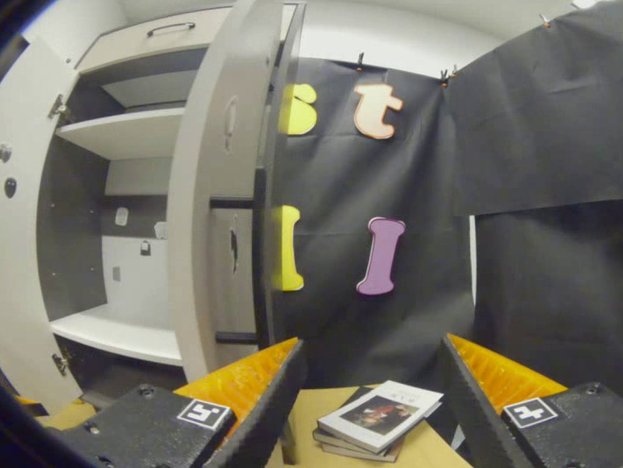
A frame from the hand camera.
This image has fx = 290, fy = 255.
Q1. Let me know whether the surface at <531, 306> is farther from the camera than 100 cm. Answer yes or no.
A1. no

